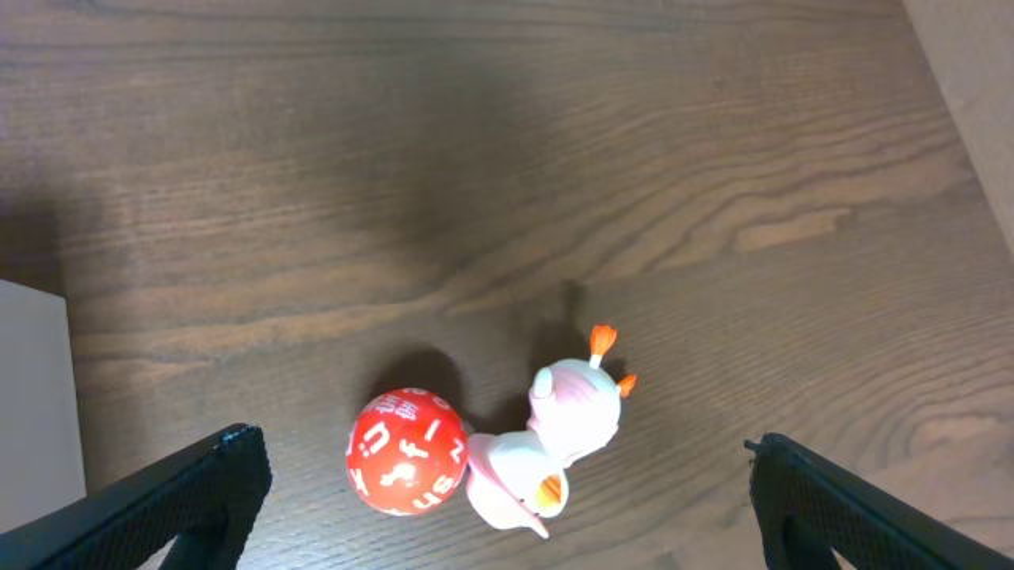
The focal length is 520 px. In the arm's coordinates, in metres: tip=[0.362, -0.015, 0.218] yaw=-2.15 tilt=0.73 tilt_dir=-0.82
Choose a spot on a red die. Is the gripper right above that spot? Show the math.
Red die: pixel (409, 452)
Where the gripper would land: (432, 444)
Gap right in the picture ≈ -0.011 m
Gap up in the picture ≈ -0.004 m
Picture right, in the arm's axes = (cos(yaw), sin(yaw)) = (cos(-2.15), sin(-2.15)) = (-0.547, -0.837)
Picture up, in the arm's axes = (-sin(yaw), cos(yaw)) = (0.837, -0.547)
Move = gap right * picture right + gap up * picture up = -0.011 * (-0.547, -0.837) + (-0.004) * (0.837, -0.547) = (0.003, 0.011) m
Target = tip + move = (0.362, -0.015) + (0.003, 0.011) = (0.365, -0.004) m
Length of the move = sqrt(0.003^2 + 0.011^2) = 0.011 m
Lined up (within 0.02 m)? 0.011 < 0.02, so yes
